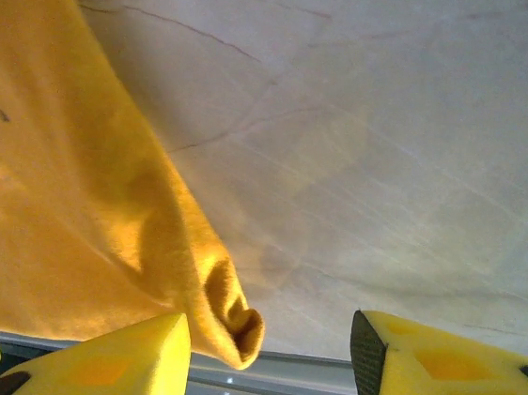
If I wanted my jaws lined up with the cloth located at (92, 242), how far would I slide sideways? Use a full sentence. The horizontal offset in the image from the tool tip to the cloth is 5.6cm left.
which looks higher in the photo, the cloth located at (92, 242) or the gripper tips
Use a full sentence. The cloth located at (92, 242) is higher in the photo.
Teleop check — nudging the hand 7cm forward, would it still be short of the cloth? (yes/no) No
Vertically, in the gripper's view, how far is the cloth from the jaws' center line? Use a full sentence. The up/down move of the end effector in its own frame that lines it up with the cloth is 0.7cm up.
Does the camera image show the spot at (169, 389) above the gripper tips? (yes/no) No.
